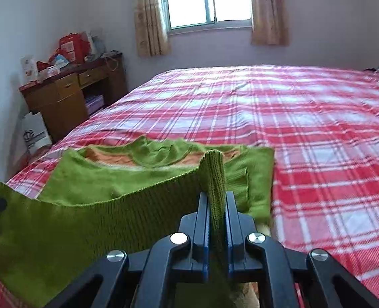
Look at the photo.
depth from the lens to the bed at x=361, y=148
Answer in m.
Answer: It's 0.300 meters away.
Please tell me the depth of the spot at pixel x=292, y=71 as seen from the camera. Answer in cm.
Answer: That's 98.2 centimeters.
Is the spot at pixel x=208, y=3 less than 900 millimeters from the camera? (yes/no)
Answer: No.
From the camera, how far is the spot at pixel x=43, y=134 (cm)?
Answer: Its depth is about 150.4 centimeters.
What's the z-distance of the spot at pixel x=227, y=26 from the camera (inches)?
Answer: Roughly 69.7 inches from the viewpoint.
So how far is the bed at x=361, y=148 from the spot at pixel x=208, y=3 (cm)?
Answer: Estimated: 208.4 centimeters.
